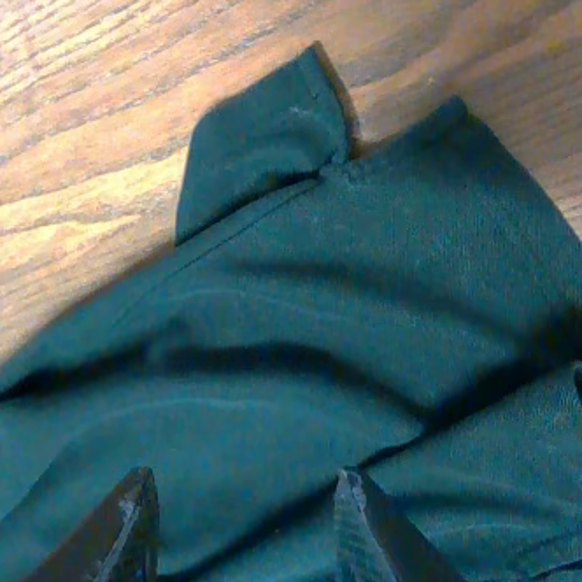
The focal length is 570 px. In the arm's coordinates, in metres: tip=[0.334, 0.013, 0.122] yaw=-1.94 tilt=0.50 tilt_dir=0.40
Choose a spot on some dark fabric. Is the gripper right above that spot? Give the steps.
Dark fabric: at (376, 325)
Spot straight below the gripper: (371, 374)
Error right in the image ≈ 0.001 m
Error up in the image ≈ 0.019 m
Image right, in the arm's axes = (cos(yaw), sin(yaw)) = (cos(-1.94), sin(-1.94)) = (-0.361, -0.933)
Image up, in the arm's axes = (-sin(yaw), cos(yaw)) = (0.933, -0.361)
Move = error right × image right + error up × image up = 0.001 × (-0.361, -0.933) + 0.019 × (0.933, -0.361) = (0.017, -0.008) m
Target = tip + move = (0.334, 0.013) + (0.017, -0.008) = (0.351, 0.005) m
Distance to move = √(0.017² + (-0.008)²) = 0.019 m
Lined up (within 0.02 m)? 0.019 < 0.02, so yes
